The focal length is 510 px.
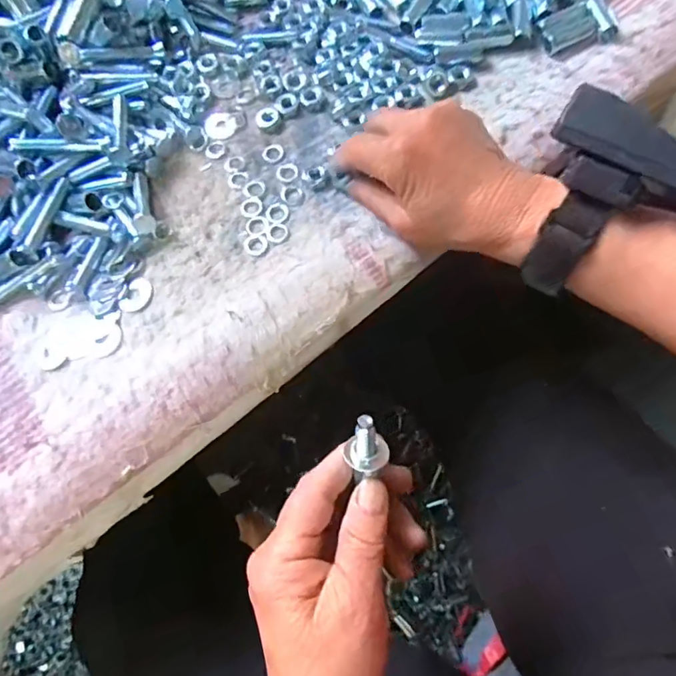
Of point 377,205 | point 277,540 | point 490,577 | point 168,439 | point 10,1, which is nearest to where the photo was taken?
point 277,540

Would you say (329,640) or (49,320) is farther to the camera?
(49,320)

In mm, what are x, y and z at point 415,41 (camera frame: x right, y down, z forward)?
(56, -214, 369)

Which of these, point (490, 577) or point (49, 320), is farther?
point (490, 577)

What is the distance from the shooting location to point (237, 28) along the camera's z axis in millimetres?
388

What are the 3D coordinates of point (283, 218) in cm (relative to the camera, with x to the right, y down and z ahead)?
(-3.6, -7.8, 33.2)

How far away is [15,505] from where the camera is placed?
266mm

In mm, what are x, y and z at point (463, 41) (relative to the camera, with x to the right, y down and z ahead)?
(89, -210, 362)

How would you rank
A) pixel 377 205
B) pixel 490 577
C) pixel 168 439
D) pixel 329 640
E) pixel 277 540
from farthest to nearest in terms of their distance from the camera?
pixel 490 577 > pixel 377 205 > pixel 168 439 > pixel 277 540 > pixel 329 640

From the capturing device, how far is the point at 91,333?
30.7 cm

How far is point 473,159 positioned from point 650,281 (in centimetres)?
10.8

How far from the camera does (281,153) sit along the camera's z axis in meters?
0.35

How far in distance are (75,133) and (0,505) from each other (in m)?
0.23

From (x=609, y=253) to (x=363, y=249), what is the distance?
0.442ft

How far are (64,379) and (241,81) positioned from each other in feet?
0.79

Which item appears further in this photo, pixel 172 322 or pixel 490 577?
pixel 490 577

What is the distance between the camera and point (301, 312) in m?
0.30

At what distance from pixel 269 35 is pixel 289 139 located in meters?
0.09

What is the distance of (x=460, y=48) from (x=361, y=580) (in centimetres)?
34.9

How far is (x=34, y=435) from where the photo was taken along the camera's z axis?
28.0 cm

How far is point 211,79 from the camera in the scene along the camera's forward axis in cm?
37.6

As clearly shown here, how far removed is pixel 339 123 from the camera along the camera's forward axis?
35.7 cm

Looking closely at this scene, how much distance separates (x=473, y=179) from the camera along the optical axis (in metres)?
0.27
